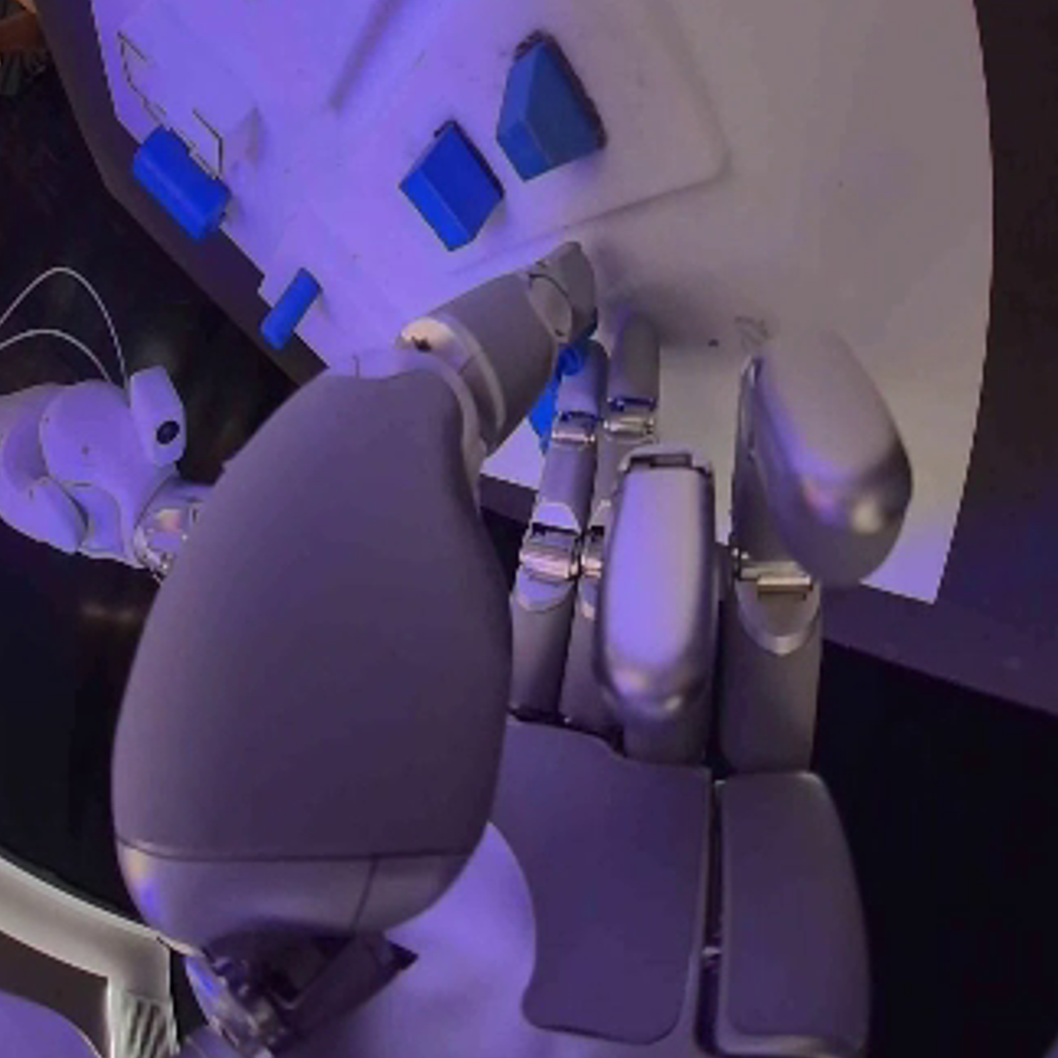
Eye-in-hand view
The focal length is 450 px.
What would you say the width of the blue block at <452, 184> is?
2.0 cm.
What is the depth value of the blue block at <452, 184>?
10.8 cm.
